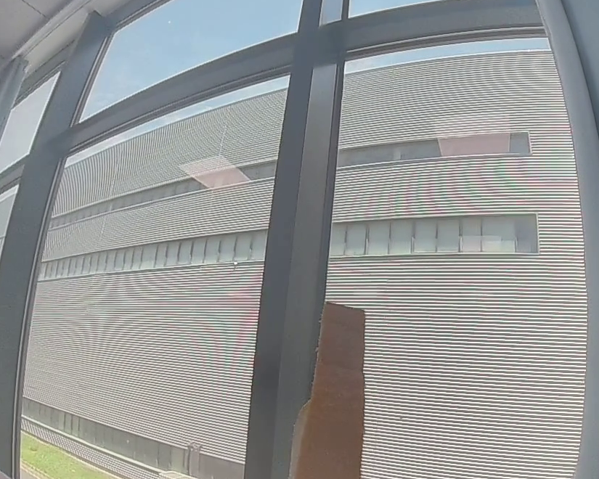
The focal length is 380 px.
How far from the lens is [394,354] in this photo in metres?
0.687

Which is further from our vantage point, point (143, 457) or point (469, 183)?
point (143, 457)

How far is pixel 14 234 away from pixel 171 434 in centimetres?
126.9

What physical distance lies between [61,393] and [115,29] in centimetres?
193.4

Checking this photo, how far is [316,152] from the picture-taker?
90.1 cm

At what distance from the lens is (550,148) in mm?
679

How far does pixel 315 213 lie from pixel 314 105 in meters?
0.273

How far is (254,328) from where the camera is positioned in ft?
2.823

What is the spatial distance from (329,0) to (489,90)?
22.20 inches

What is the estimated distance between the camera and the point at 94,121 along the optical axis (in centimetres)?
155.1

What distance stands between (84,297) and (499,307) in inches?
51.48

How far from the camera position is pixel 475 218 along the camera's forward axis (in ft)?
2.327

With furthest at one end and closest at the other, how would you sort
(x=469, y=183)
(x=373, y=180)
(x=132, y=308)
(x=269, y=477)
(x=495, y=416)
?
(x=132, y=308)
(x=373, y=180)
(x=469, y=183)
(x=269, y=477)
(x=495, y=416)

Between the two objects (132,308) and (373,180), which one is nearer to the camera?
(373,180)

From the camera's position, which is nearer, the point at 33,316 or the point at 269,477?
the point at 269,477

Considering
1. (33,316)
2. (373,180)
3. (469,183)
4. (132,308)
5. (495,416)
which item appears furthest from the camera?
(33,316)

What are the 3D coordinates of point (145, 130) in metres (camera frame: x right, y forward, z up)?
(-0.571, 1.388, 0.425)

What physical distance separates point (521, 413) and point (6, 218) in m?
2.377

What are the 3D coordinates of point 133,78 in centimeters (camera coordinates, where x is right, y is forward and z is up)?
(-73.1, 162.2, 74.4)

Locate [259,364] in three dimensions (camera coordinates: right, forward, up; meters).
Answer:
(-0.083, 0.730, -0.250)

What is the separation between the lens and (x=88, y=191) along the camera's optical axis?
4.820 ft

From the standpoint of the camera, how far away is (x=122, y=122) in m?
1.456

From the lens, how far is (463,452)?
1.835ft
